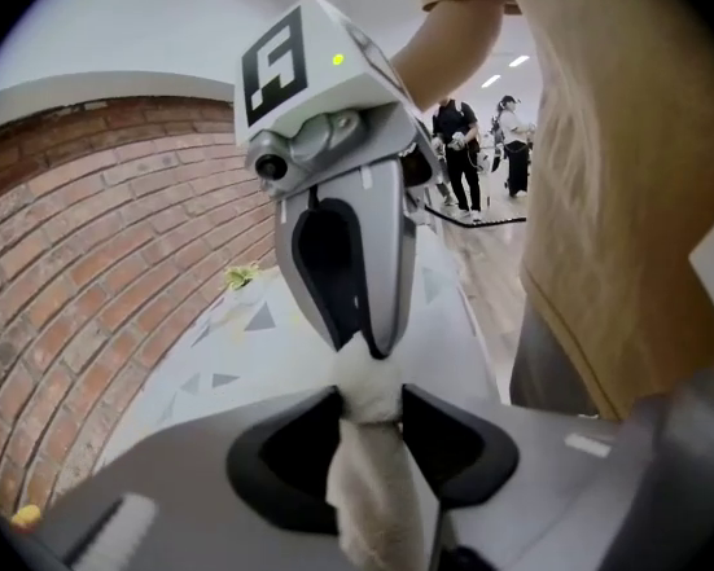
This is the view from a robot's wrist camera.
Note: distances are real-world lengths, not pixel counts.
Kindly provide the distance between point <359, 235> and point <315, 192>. Around 4.6 cm
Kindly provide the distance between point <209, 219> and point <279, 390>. Around 61.4 cm
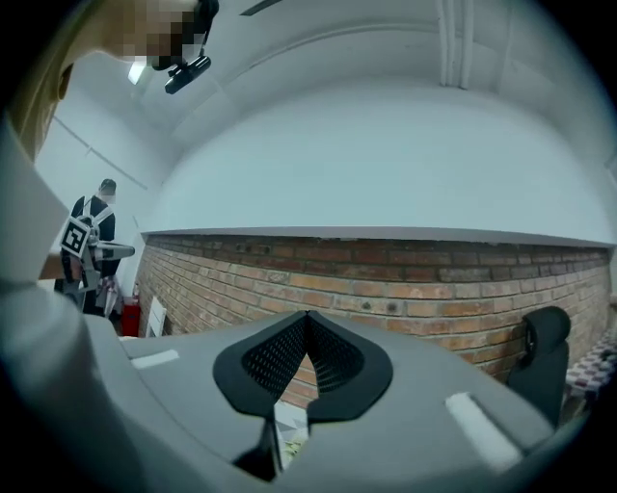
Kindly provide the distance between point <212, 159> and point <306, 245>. Around 119.6 cm
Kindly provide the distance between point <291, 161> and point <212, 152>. Around 110.2 cm
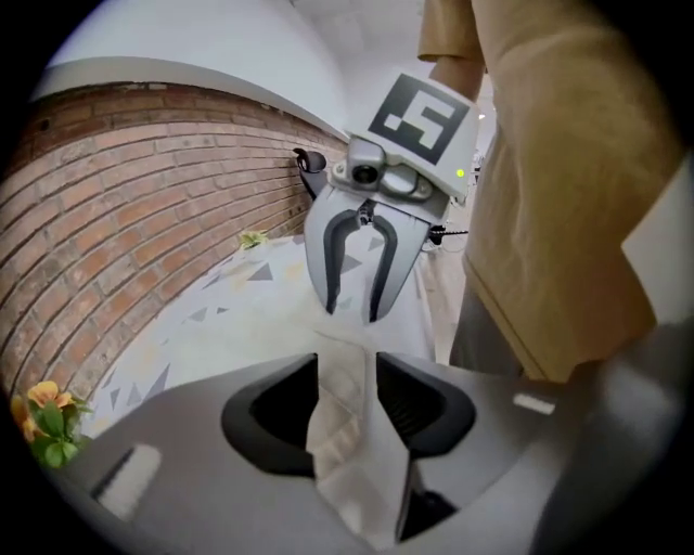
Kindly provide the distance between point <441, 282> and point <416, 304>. Around 130.3 cm
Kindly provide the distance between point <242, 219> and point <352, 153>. Around 67.8 cm
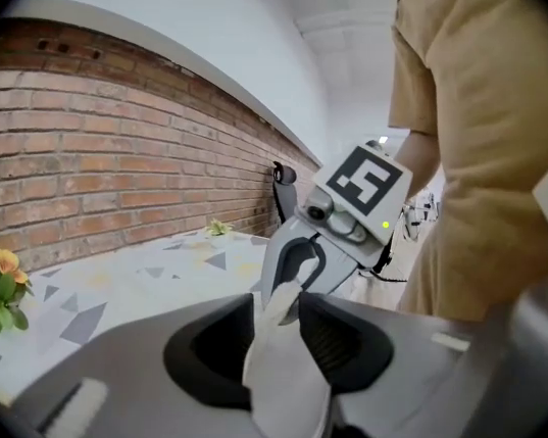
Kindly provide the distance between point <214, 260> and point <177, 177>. Around 38.4 cm
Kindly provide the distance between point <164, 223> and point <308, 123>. Around 164.3 cm
